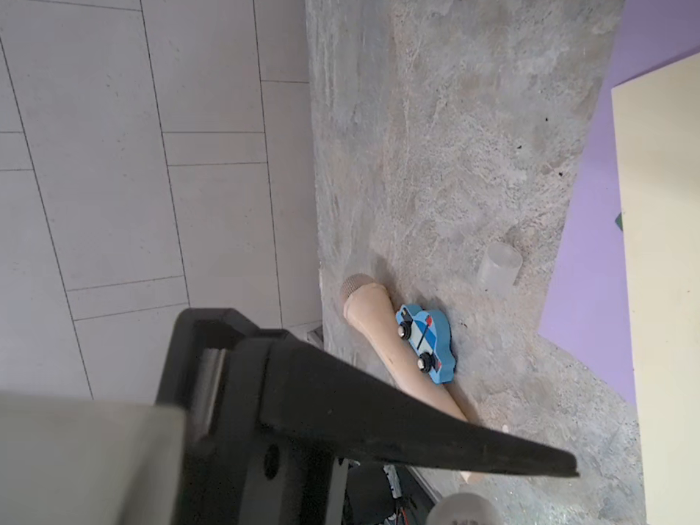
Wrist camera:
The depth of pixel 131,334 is 73.8cm.
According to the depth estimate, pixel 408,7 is 41.2cm from the camera.
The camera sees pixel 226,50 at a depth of 67.9cm.
